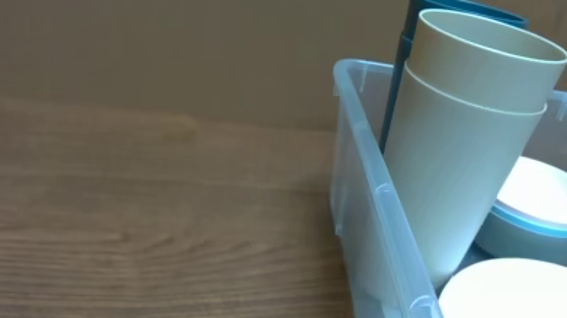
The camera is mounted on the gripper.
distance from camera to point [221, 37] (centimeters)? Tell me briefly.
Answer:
The distance between the lens and point [221, 37] is 57.7 cm.
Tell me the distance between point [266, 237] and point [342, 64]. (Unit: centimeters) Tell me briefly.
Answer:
Going straight from point [266, 237] to point [342, 64] covers 16.7 cm.
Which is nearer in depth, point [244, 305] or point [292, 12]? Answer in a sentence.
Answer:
When point [244, 305] and point [292, 12] are compared by distance to the camera, the closer is point [244, 305].
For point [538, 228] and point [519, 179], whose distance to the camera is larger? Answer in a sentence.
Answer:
Between point [538, 228] and point [519, 179], the more distant from the lens is point [519, 179].
